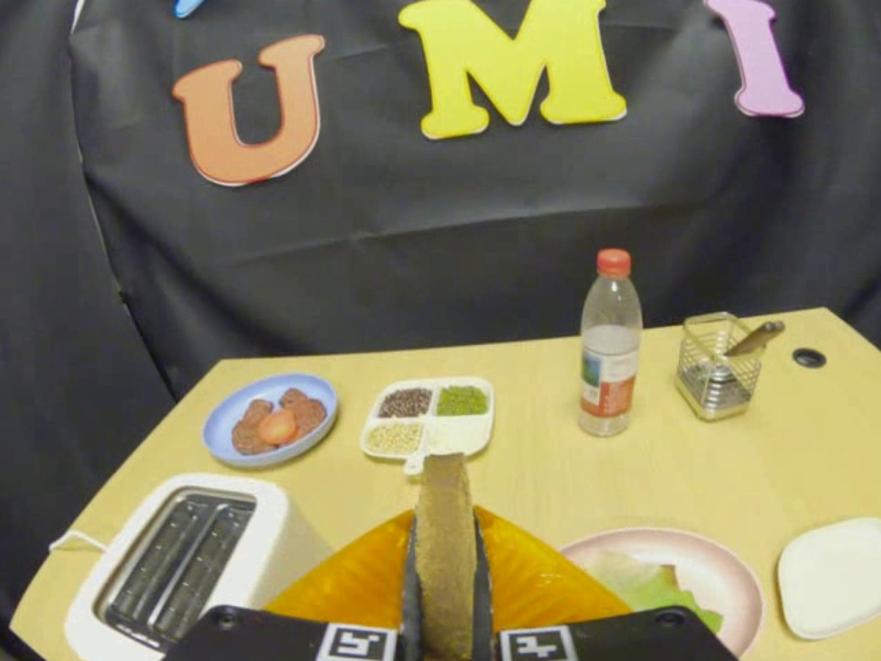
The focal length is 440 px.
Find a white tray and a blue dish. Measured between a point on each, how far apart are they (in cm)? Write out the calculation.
White tray: pixel (455, 433), depth ≈ 50.3 cm
Blue dish: pixel (216, 433), depth ≈ 52.9 cm
Gap in the image plane ≈ 33.8 cm
Depth gap = 52.9 - 50.3 = 2.6 cm
Straight-line distance = √(gap in the image plane² + depth gap²) = √(33.8² + 2.6²) = 33.9 cm
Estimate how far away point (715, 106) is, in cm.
62.8
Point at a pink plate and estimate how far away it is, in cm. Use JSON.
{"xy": [718, 577], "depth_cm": 24.6}
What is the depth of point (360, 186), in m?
0.751
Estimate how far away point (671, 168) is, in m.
0.699
